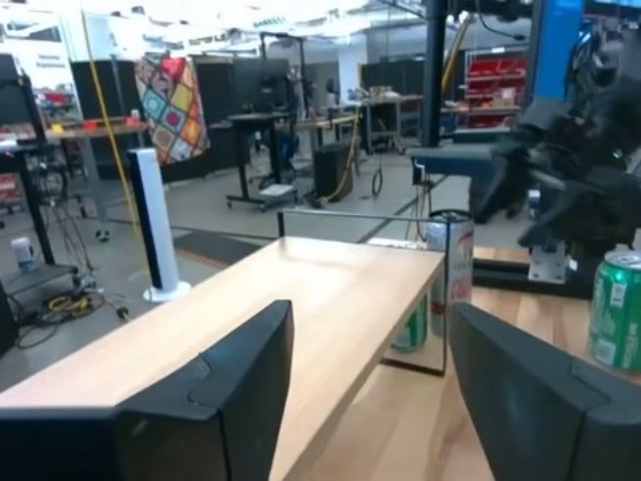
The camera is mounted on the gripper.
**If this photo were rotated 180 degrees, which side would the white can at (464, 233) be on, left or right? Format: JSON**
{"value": "left"}

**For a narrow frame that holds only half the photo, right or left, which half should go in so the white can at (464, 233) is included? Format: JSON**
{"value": "right"}

